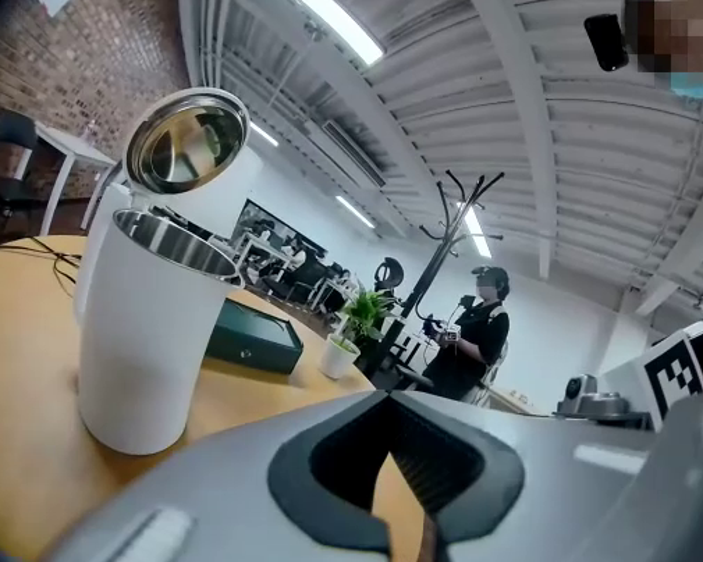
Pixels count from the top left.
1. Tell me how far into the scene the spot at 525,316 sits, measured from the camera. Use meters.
2.562 m
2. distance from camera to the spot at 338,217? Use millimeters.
4763 mm
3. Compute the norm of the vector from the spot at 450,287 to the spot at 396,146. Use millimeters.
2553 mm
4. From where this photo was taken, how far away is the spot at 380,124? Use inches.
82.9 in
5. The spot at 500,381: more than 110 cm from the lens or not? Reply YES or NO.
YES
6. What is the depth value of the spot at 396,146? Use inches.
91.5 in
